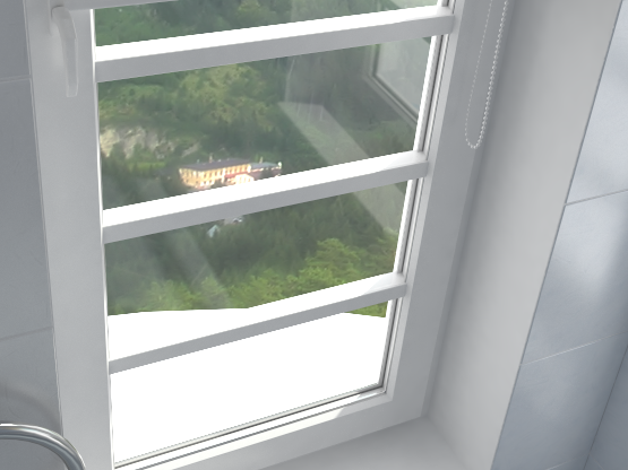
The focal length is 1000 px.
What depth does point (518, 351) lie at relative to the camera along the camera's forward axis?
5.53 ft

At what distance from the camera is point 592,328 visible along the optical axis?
5.67 ft

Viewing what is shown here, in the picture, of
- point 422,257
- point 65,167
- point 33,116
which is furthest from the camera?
point 422,257

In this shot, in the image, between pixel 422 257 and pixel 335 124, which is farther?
pixel 422 257

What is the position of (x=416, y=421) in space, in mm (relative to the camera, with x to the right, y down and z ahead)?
(207, 375, 2021)

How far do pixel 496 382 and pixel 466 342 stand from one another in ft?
0.33

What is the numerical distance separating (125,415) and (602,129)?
87 cm

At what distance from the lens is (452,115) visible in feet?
5.08

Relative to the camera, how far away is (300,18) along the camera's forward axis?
1.34 metres

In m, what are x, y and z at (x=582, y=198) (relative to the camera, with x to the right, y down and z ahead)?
(0.41, -0.06, 1.50)

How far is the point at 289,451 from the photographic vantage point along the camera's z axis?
186 centimetres

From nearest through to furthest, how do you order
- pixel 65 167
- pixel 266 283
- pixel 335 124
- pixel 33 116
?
pixel 33 116 → pixel 65 167 → pixel 335 124 → pixel 266 283

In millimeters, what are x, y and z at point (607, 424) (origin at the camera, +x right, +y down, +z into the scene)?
(562, 363, 1920)

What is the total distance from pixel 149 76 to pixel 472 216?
2.21 ft

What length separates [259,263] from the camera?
5.16 feet

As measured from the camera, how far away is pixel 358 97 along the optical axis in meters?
1.46

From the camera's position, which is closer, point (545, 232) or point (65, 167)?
point (65, 167)

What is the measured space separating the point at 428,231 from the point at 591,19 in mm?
474

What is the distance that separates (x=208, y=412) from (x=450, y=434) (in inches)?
20.1

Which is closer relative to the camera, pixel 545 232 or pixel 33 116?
pixel 33 116

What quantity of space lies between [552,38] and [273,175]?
45 cm

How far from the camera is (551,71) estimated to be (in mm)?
1453

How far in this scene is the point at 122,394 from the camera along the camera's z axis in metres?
1.61
